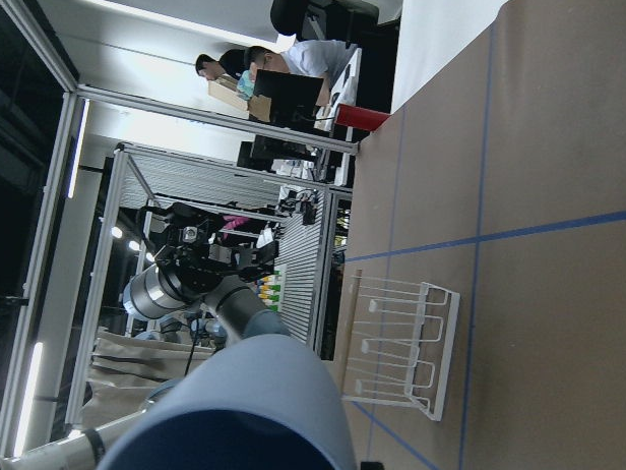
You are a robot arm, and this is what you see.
[request] Which one is farther, camera-wise: the spot at pixel (408, 222) or the spot at pixel (392, 144)? Answer in a sentence.
[reply] Comparing how far the spot at pixel (408, 222) and the spot at pixel (392, 144) are from the camera, the farther is the spot at pixel (392, 144).
[request] Report the point-to-point distance between the spot at pixel (392, 144) and the spot at pixel (397, 116). Answer in a sentence.
[reply] Measured in 3D, the distance from the spot at pixel (392, 144) to the spot at pixel (397, 116) is 80 mm.
[request] Tell me whether the spot at pixel (175, 428) is closer to the camera than the spot at pixel (57, 171). (yes/no)
[reply] Yes
[request] How far is the spot at pixel (397, 116) from where the picture was taken? Answer in a sentence.
[reply] The z-distance from the camera to the spot at pixel (397, 116) is 1291 mm.
